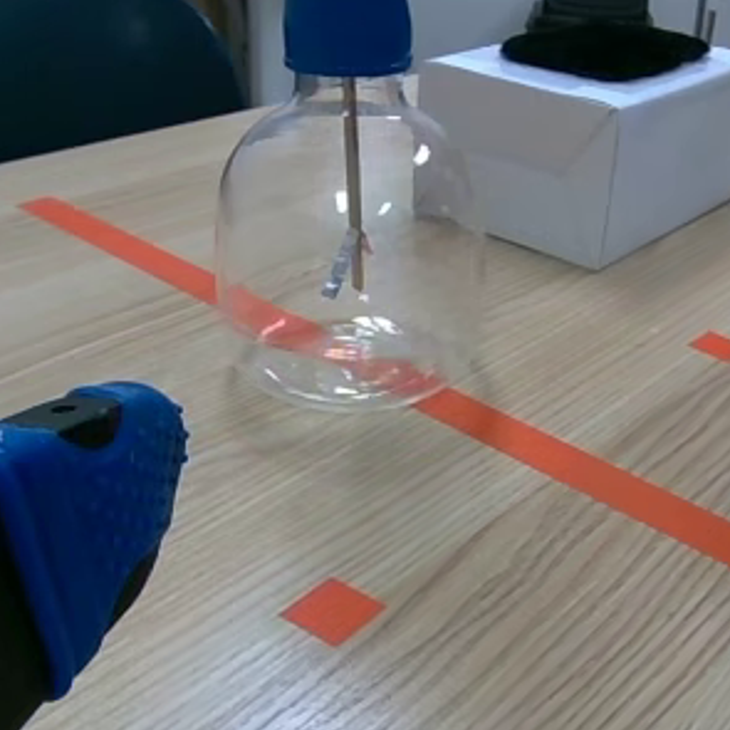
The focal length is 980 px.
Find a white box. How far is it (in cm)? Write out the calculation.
Position in the image: (587, 169)
Edge pixels: (590, 268), (592, 80)
Span in pixels = √((592 - 590)² + (268 - 80)²) = 188 px
Actual span ≈ 8.4 cm
Distance = focal length × actual span / span in pixels = 980 × 8.4 / 188 = 43.8 cm
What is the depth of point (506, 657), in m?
0.25
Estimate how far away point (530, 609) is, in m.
0.27
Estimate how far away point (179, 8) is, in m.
0.69
